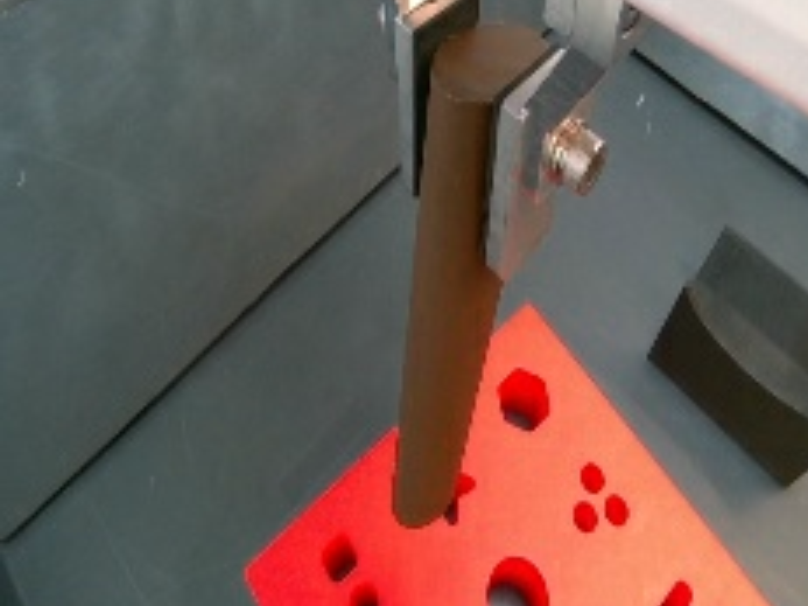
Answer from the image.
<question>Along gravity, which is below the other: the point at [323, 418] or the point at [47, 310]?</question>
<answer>The point at [323, 418]</answer>
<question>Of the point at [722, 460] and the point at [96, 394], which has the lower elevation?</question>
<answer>The point at [722, 460]</answer>
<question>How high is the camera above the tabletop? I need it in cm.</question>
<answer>Roughly 37.8 cm</answer>
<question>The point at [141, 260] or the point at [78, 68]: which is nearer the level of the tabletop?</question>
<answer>The point at [141, 260]</answer>
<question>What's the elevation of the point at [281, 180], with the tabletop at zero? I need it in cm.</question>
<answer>Roughly 4.5 cm</answer>
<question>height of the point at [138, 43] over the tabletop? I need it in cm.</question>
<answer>Roughly 13.3 cm</answer>
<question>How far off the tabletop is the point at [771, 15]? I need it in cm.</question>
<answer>Roughly 34.1 cm</answer>
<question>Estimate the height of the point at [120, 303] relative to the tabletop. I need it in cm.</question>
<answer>Roughly 4.9 cm</answer>
